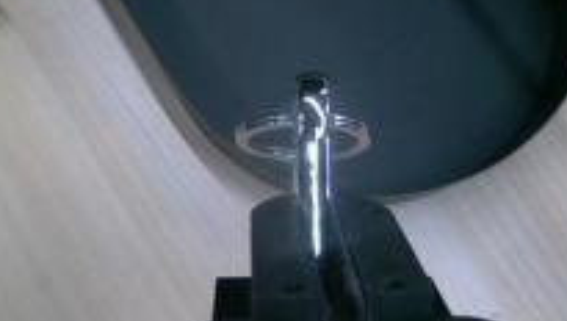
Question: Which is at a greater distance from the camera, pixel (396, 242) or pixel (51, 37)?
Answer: Pixel (51, 37)

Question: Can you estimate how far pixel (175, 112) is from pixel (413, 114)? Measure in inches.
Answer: 3.5 inches

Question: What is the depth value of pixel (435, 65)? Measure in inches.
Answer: 9.1 inches

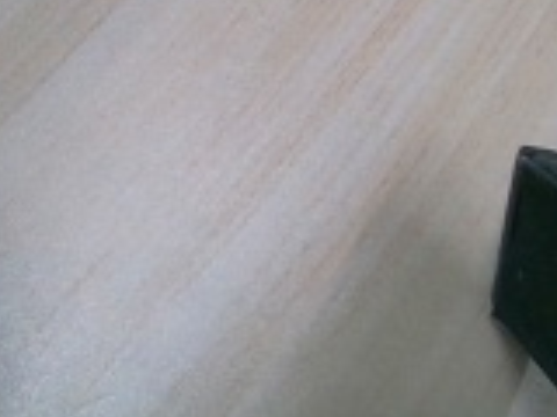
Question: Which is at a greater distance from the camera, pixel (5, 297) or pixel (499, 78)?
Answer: Pixel (499, 78)

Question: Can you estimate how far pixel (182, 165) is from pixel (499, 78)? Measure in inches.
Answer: 2.1 inches

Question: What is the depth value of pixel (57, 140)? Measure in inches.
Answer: 4.3 inches

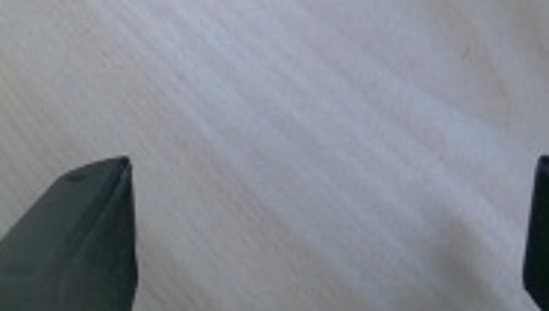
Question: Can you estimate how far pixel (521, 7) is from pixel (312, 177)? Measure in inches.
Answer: 2.4 inches

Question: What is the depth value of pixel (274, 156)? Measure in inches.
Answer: 5.6 inches

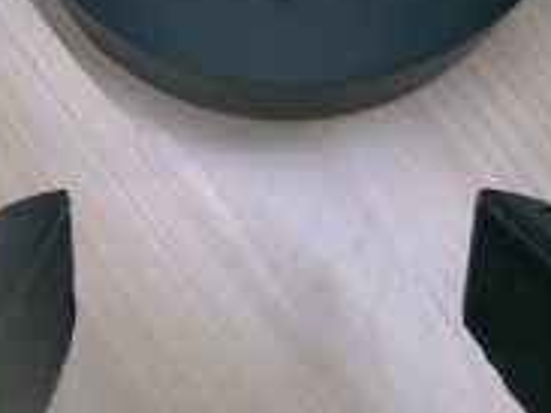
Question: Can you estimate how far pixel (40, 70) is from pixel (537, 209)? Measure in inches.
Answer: 5.4 inches

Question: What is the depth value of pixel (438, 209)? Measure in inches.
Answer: 7.0 inches

